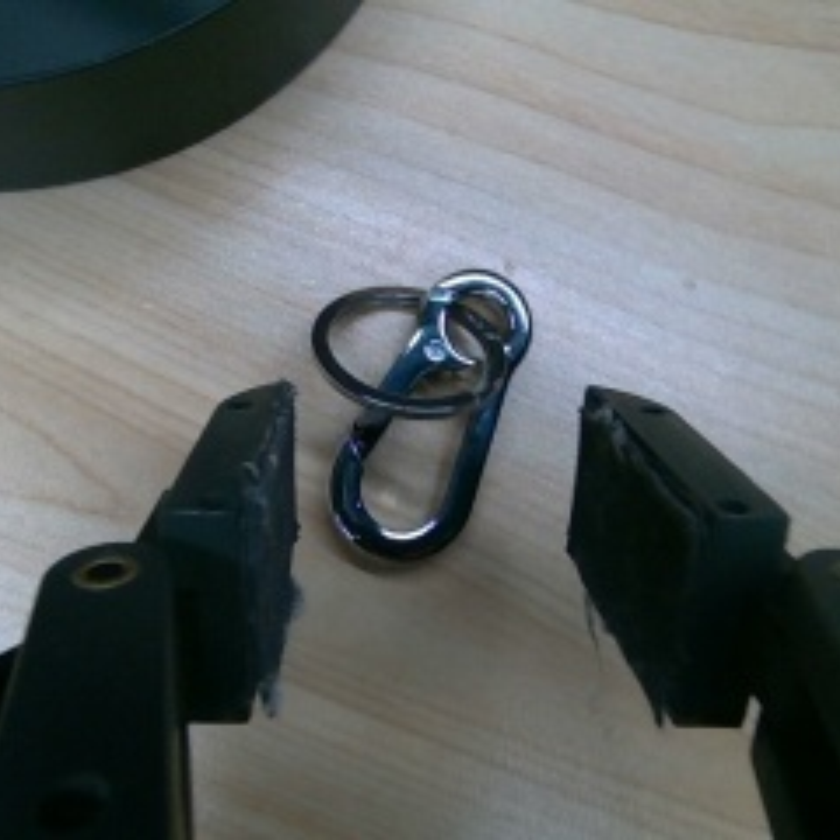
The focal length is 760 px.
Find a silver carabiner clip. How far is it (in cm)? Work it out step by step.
Position in the image: (442, 306)
Edge pixels: (417, 290), (445, 544)
Size in the image = √((445 − 417)² + (544 − 290)²) = 256 px
Real size ≈ 4.2 cm
Depth = focal length × real size / size in the image = 760 × 4.2 / 256 = 12.5 cm
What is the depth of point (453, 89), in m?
0.13
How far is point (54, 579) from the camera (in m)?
0.07
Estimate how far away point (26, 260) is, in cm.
12.2
